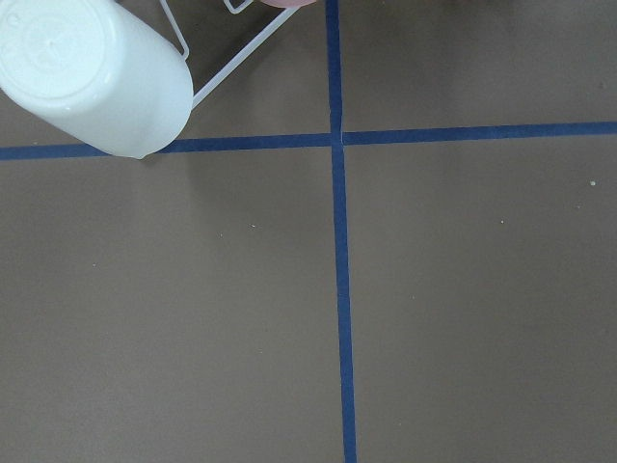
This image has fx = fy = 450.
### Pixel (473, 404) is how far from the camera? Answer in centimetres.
Close to 35.5 centimetres.

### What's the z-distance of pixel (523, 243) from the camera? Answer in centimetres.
Approximately 34.8 centimetres.

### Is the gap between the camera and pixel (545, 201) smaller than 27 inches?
yes

